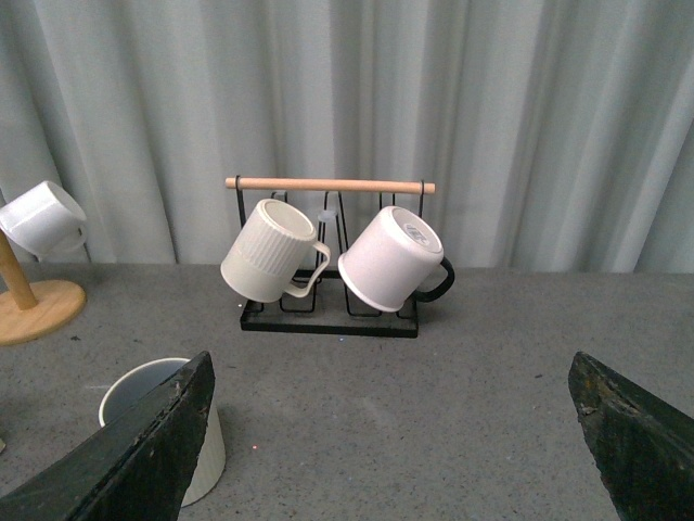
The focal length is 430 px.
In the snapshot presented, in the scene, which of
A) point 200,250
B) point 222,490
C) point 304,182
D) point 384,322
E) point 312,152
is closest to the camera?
point 222,490

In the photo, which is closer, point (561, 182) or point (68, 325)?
point (68, 325)

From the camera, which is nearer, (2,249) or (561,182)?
(2,249)

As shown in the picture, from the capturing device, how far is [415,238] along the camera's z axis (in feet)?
1.498

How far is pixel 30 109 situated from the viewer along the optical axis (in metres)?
0.579

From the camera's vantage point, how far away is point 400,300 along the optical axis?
0.487 metres

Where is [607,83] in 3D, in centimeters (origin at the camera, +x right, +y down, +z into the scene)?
(33.2, -23.3, 54.6)

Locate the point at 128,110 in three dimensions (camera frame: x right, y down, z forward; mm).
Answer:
(-292, -207, 571)

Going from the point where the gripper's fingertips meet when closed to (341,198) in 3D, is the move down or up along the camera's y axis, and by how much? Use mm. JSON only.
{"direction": "up", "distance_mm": 108}

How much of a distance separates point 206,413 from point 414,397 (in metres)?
0.391

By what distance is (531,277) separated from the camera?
67.2 cm

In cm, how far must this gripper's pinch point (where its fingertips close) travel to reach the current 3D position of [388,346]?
43.5

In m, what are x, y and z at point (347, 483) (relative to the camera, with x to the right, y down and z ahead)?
(0.000, 0.189, 0.372)

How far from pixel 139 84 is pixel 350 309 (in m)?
0.414

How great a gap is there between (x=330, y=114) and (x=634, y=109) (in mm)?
414

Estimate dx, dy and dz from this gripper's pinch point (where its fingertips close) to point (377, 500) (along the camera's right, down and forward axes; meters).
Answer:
(0.017, 0.174, 0.258)

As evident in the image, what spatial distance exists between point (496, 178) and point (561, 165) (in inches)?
3.94

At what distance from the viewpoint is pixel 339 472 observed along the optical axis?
0.380 metres

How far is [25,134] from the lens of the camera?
58.3cm

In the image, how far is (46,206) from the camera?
20.01 inches

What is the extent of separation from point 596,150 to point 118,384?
2.080ft

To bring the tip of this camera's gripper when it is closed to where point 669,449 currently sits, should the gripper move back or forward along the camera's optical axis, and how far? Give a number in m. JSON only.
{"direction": "back", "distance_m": 0.029}

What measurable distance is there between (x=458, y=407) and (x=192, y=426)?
403 millimetres

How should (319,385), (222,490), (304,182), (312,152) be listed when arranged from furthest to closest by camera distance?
1. (312,152)
2. (304,182)
3. (319,385)
4. (222,490)

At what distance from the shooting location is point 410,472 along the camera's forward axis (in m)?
0.380

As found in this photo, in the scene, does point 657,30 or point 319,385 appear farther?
point 657,30

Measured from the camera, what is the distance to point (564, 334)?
0.547 m
